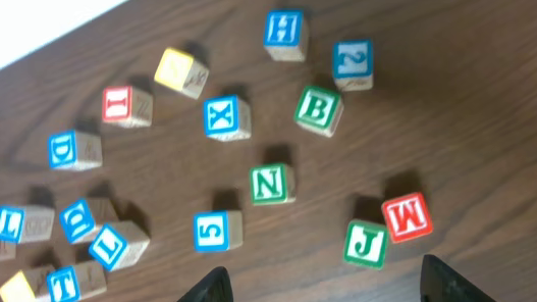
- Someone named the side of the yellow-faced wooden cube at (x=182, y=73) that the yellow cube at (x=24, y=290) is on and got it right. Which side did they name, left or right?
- left
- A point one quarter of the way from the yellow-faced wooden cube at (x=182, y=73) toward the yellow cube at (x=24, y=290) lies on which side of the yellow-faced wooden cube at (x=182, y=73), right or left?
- left
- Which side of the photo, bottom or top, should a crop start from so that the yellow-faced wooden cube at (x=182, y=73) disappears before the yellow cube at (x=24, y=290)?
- top
